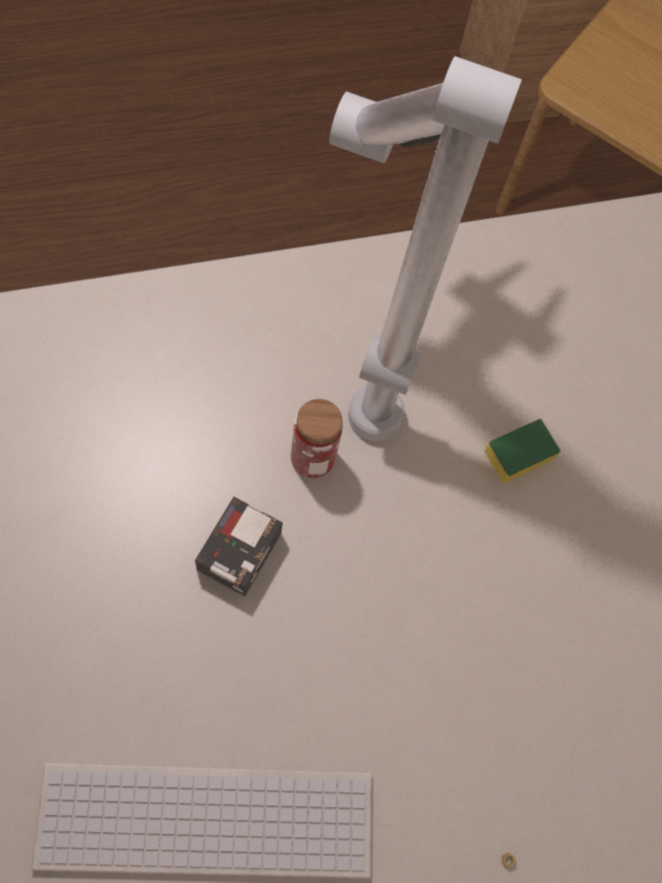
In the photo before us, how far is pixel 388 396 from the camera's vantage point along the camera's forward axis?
141.5 cm

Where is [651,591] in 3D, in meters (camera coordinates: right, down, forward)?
(0.476, 0.222, 1.477)

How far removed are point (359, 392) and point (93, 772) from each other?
0.657 m

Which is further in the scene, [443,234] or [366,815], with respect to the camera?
[366,815]

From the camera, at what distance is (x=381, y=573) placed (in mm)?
1454

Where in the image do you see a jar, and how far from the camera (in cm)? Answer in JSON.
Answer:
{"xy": [316, 438], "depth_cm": 136.2}

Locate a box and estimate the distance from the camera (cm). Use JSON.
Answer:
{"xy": [239, 546], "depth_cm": 139.3}

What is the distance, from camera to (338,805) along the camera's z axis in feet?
4.314

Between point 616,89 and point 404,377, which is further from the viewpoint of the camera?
point 616,89

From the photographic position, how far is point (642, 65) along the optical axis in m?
2.241

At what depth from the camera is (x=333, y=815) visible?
1.310 metres

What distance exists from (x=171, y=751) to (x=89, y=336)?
643 millimetres

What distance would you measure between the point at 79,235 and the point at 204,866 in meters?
1.680

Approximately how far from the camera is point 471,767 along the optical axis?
1.363 meters

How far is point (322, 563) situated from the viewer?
4.766 feet

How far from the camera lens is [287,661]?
1.396 m

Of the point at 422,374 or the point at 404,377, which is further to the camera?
the point at 422,374

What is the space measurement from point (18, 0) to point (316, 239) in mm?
1108

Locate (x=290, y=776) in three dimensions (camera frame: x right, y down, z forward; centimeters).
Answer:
(-5.4, 44.7, 132.7)
